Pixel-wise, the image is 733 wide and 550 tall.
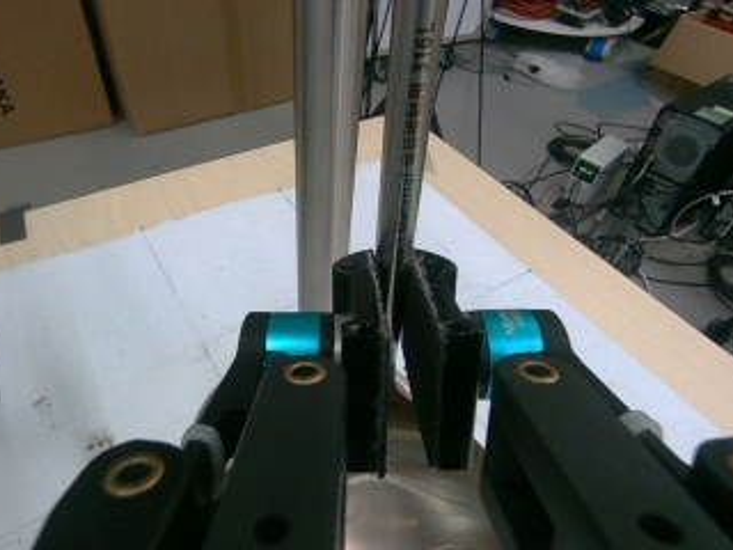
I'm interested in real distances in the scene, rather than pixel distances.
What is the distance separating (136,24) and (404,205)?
1709 mm

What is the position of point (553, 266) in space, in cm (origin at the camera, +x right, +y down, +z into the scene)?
(16.1, -0.7, 44.0)

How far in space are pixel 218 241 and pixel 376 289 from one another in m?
0.34

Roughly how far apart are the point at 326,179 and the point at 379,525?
7.52 inches

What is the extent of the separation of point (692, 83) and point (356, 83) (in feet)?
8.53

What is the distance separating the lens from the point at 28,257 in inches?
15.50

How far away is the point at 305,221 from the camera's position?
0.17 metres

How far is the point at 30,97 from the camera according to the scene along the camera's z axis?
1.51 m

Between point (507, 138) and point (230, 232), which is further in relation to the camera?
point (507, 138)

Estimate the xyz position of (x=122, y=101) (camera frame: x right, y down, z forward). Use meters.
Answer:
(-0.828, -0.588, 1.637)

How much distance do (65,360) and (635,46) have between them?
317.0 centimetres

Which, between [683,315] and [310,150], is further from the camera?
[683,315]

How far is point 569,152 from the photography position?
6.135 ft

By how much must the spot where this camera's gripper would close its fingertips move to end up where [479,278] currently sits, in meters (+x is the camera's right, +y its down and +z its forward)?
(0.087, -0.004, 0.290)

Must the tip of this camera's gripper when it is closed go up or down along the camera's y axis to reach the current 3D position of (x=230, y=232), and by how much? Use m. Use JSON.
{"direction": "up", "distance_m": 0.042}

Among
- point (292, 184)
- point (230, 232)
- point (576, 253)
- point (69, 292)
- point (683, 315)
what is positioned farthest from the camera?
point (683, 315)

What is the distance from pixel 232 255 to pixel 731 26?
264.6 cm

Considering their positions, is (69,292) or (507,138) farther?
(507,138)

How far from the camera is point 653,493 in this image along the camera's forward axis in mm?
49

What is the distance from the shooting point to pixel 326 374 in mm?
68

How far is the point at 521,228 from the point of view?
0.48 m

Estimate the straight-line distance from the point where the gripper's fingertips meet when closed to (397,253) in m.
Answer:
0.01

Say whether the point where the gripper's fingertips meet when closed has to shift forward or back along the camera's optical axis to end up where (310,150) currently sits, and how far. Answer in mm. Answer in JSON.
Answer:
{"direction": "forward", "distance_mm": 43}

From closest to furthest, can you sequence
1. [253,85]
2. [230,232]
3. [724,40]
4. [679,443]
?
[679,443], [230,232], [253,85], [724,40]

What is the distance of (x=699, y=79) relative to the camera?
2139 mm

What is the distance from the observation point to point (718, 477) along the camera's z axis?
0.175ft

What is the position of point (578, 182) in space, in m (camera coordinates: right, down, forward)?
(0.650, -0.286, 1.567)
